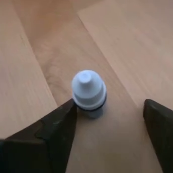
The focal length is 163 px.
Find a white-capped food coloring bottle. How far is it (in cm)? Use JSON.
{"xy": [88, 92], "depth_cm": 8.0}
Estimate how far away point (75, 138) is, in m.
0.102
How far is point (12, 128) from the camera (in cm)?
10.7
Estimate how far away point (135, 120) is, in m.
0.103
